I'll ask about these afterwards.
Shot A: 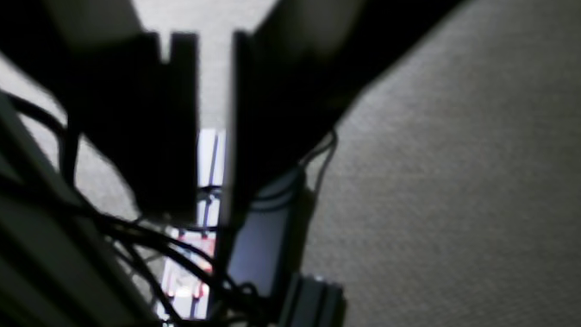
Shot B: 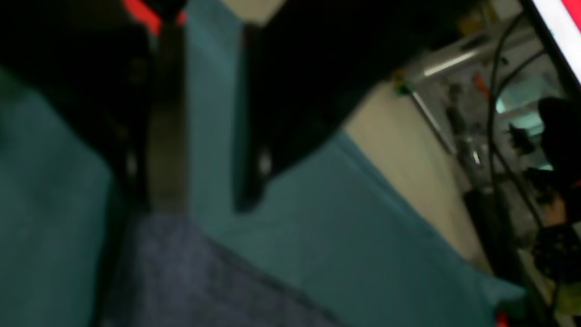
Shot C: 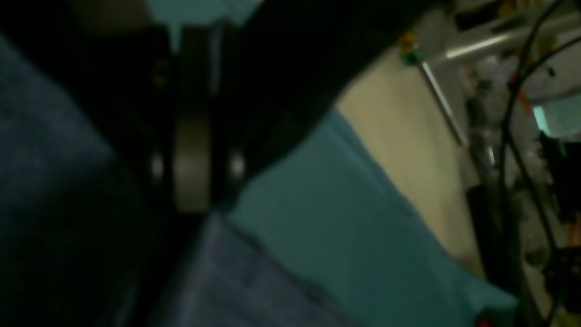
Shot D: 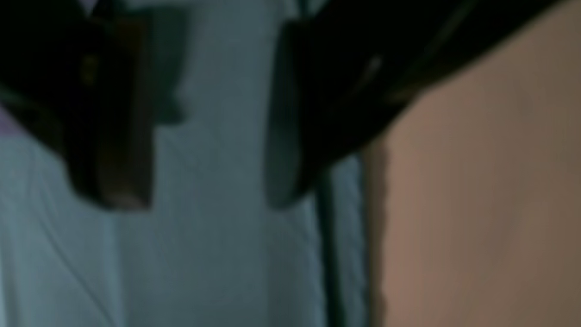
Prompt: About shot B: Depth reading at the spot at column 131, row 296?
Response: about 0.157 m

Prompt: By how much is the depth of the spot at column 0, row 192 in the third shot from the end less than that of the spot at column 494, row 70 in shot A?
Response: 0.690 m

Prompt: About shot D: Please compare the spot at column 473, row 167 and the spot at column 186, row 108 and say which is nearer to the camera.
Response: the spot at column 473, row 167

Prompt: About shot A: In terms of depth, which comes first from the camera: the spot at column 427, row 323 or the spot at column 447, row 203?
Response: the spot at column 427, row 323

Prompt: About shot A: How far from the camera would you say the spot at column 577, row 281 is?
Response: about 0.610 m

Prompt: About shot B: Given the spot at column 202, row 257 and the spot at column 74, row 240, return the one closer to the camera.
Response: the spot at column 74, row 240

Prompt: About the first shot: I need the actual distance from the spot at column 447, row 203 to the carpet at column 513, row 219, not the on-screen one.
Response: about 0.072 m

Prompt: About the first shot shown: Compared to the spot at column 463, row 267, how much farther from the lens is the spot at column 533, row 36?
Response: about 0.256 m

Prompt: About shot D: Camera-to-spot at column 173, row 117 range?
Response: about 0.282 m

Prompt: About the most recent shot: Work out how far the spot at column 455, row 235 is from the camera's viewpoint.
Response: about 0.239 m

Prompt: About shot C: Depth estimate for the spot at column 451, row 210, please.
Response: about 0.626 m

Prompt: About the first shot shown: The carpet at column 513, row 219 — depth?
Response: about 0.657 m

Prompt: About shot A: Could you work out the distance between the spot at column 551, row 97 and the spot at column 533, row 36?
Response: about 0.145 m

